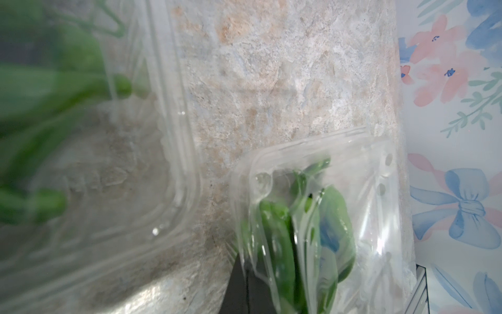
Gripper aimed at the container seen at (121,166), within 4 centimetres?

Nope

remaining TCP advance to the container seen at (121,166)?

1.9 centimetres

